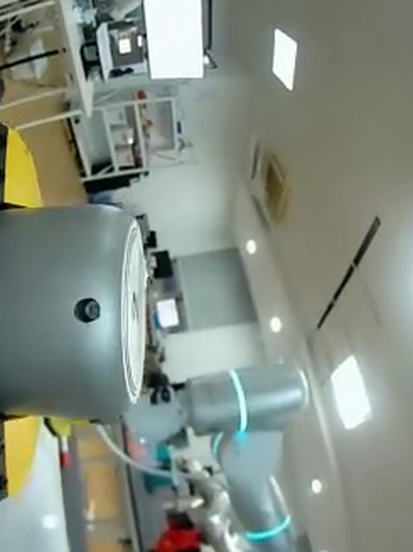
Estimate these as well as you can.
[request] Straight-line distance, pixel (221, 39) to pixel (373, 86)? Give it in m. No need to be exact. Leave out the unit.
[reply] 3.7
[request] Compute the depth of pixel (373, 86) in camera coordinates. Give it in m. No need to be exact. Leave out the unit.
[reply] 2.1
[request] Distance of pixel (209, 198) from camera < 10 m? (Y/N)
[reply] Y
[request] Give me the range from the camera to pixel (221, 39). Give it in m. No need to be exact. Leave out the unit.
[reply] 4.8
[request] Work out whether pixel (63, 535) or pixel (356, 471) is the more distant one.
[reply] pixel (356, 471)
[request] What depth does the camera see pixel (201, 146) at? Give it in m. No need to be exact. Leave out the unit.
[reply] 5.2
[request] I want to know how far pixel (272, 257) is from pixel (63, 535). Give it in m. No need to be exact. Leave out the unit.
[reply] 4.7
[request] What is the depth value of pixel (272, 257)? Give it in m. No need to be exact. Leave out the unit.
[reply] 4.9
